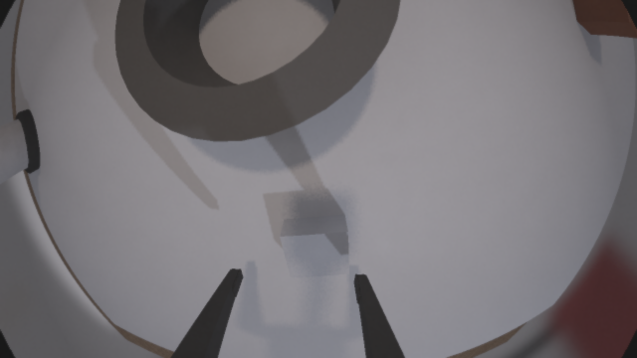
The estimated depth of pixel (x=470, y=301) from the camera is 7.5in.
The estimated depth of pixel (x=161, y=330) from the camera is 9.2in.
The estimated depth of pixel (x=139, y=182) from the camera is 5.0in.
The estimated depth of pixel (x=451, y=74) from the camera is 4.0in.
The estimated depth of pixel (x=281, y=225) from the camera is 5.5in.
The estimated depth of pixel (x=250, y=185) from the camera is 5.1in.
